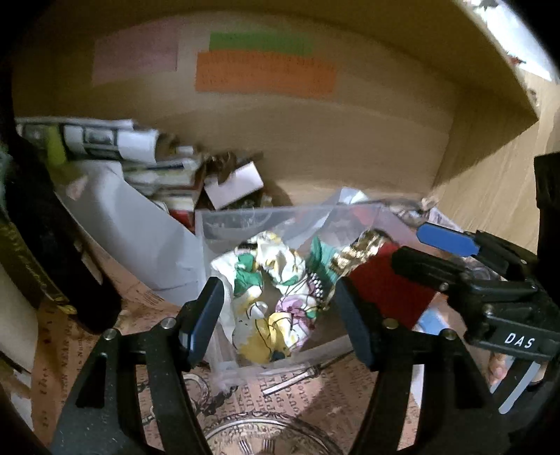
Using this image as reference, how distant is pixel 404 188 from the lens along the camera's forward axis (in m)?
0.425

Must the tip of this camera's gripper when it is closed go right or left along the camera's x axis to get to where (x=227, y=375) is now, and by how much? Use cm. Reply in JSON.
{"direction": "left", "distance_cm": 2.9}

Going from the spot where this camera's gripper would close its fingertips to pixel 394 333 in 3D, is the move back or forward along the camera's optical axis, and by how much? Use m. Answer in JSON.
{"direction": "back", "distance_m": 0.064}

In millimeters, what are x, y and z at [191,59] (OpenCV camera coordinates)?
(-120, -227, 209)

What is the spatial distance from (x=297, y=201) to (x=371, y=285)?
0.851 feet

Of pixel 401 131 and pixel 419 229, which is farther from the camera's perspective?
pixel 401 131

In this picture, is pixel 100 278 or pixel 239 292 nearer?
pixel 239 292

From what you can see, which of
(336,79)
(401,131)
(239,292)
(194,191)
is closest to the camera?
(239,292)

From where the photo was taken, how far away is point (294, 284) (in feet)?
0.483

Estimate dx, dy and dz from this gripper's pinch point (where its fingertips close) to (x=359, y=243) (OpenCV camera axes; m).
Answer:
(0.073, -0.019, 0.058)

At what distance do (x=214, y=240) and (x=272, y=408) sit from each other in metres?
0.205

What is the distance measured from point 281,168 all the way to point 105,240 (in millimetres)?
279

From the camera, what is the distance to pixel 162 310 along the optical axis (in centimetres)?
18.8

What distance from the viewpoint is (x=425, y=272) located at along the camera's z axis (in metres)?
0.101

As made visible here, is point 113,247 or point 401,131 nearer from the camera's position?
point 113,247

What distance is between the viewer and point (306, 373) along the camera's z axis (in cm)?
16.6

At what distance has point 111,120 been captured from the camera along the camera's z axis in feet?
0.727

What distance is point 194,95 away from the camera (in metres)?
0.243

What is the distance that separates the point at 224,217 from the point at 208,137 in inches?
5.75

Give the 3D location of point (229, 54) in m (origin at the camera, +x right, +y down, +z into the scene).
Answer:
(-0.068, -0.234, 0.217)

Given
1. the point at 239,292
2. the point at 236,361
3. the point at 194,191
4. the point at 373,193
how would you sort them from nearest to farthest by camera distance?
the point at 236,361 < the point at 239,292 < the point at 194,191 < the point at 373,193

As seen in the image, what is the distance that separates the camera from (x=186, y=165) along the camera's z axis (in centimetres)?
21.3

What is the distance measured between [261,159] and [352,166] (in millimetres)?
166

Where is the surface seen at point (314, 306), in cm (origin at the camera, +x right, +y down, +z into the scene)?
(2.4, 5.6, 14.1)

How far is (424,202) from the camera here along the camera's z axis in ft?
1.435

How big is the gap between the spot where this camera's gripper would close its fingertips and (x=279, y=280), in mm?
13

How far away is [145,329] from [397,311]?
234mm
